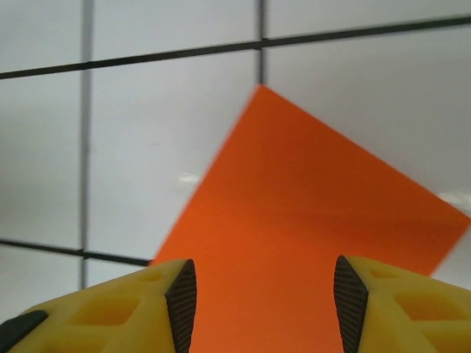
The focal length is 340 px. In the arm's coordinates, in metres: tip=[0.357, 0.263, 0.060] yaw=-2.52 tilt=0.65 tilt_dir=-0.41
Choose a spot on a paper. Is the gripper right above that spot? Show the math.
Paper: at (301, 207)
Going straight down, the gripper lands at: (307, 243)
Error right in the picture ≈ -0.002 m
Error up in the picture ≈ 0.015 m
Picture right, in the arm's axes = (cos(yaw), sin(yaw)) = (cos(-2.52), sin(-2.52)) = (-0.813, -0.582)
Picture up, in the arm's axes = (-sin(yaw), cos(yaw)) = (0.582, -0.813)
Move = error right × picture right + error up × picture up = -0.002 × (-0.813, -0.582) + 0.015 × (0.582, -0.813) = (0.010, -0.011) m
New position = tip + move = (0.357, 0.263) + (0.010, -0.011) = (0.367, 0.252) m
Length of the move = √(0.010² + (-0.011)²) = 0.015 m
Lined up (within 0.02 m)? 0.015 < 0.02, so yes
